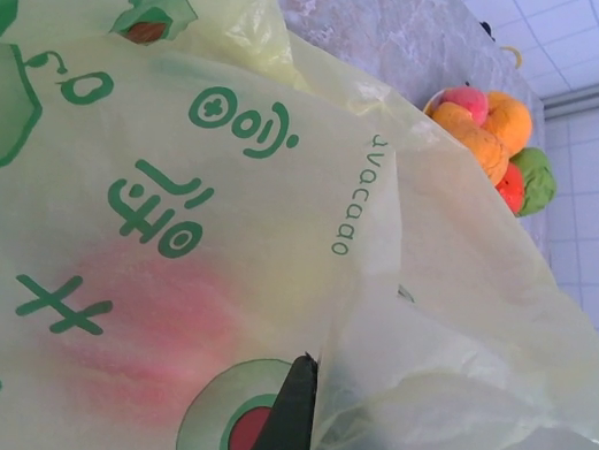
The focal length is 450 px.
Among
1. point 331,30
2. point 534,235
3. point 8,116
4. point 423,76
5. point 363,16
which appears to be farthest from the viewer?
point 534,235

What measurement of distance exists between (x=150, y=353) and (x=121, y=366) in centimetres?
1.1

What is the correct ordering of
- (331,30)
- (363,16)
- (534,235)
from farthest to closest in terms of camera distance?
1. (534,235)
2. (363,16)
3. (331,30)

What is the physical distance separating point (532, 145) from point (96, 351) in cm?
64.8

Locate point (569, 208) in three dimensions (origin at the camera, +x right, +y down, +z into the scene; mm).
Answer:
(433, -26, 704)

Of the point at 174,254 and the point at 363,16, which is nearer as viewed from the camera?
the point at 174,254

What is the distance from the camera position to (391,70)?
378 mm

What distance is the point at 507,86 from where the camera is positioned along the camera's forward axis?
1.938 ft

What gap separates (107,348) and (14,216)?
0.056 metres

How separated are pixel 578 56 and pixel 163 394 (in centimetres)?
72.0

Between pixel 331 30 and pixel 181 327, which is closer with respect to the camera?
pixel 181 327

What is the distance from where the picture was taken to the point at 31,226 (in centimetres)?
15.9

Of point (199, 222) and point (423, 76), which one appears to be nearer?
point (199, 222)

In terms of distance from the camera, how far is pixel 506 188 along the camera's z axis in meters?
0.386

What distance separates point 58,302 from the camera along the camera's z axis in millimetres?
159

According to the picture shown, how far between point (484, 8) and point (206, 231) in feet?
1.772

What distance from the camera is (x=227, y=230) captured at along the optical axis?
0.170m

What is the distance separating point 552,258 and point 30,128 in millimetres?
744

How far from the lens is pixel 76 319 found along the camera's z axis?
6.30 inches

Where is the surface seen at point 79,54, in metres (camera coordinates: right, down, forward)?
(-0.083, -0.065, 0.172)

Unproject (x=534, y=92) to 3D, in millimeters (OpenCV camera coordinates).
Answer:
(361, -203, 678)

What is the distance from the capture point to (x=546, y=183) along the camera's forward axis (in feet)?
1.445

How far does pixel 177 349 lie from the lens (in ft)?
0.524
